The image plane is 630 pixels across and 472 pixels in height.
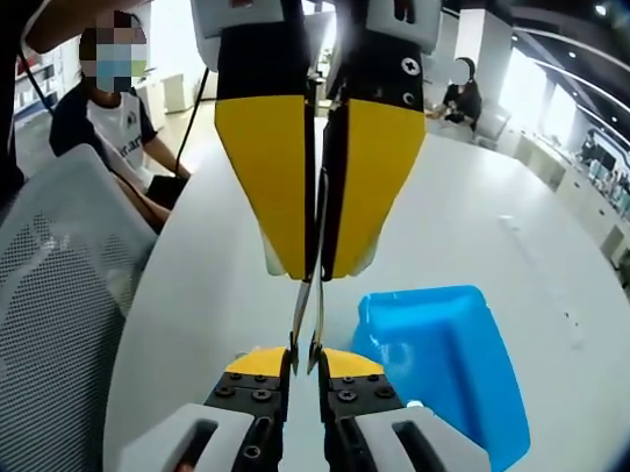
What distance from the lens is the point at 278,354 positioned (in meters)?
0.093

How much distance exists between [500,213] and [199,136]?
2.765 m

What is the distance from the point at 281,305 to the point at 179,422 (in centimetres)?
17.6

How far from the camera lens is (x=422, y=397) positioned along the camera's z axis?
0.158 metres

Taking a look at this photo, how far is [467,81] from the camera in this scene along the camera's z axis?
4.657 feet

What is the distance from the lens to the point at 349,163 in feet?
0.177

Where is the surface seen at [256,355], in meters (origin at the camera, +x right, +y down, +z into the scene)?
(-0.024, 0.049, 0.090)

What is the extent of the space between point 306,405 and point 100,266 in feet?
0.792

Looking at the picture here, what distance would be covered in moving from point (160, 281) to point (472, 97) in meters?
2.298

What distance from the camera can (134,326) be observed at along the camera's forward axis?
176 millimetres

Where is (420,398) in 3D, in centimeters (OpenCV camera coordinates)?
(8.8, 13.4, 15.8)

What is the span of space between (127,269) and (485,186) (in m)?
0.690

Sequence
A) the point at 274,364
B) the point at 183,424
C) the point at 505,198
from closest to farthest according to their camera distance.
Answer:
the point at 183,424
the point at 274,364
the point at 505,198

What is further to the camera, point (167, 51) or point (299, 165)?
point (167, 51)

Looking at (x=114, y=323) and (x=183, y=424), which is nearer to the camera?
(x=183, y=424)

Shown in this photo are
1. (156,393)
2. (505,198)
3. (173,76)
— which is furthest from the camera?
(173,76)

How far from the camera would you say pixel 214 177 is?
0.377 metres

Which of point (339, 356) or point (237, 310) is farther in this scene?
point (237, 310)

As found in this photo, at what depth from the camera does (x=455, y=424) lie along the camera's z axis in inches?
5.32

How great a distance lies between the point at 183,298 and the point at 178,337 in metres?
0.043

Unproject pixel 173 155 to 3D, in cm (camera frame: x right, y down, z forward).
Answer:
(-49.8, -28.9, 73.5)

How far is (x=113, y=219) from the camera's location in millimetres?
207

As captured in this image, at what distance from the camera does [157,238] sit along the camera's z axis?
27.0 cm
